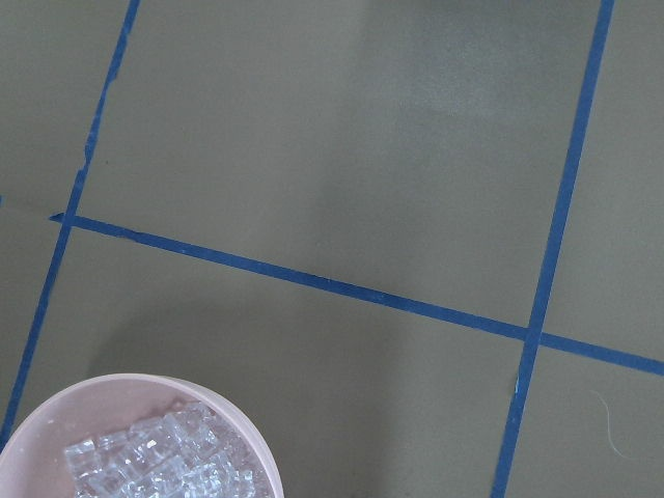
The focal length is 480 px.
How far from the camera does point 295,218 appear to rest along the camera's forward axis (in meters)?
0.402

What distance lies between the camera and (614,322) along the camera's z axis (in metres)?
0.362

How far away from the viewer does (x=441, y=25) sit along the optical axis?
404 millimetres

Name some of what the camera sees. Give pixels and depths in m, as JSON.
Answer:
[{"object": "ice", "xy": [155, 466], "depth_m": 0.347}, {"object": "pink bowl", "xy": [244, 426], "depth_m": 0.304}]

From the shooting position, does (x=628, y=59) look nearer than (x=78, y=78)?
Yes

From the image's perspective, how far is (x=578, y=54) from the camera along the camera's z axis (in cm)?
38.7

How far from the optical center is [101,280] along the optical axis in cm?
41.8

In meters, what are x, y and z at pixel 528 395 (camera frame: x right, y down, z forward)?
(0.148, 0.113, 0.364)

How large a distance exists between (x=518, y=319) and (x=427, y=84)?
0.204 m

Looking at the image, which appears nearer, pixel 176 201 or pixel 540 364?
pixel 540 364

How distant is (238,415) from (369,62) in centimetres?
29.8

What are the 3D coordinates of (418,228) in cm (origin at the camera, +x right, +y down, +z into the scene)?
(6.9, -1.5, 38.8)

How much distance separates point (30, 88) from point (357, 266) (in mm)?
349

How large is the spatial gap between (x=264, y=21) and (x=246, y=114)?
8.6 cm

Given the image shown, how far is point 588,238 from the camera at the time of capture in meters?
0.371

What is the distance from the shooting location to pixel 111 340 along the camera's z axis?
411 millimetres

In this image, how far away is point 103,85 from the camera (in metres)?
0.438

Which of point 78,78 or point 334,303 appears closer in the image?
point 334,303
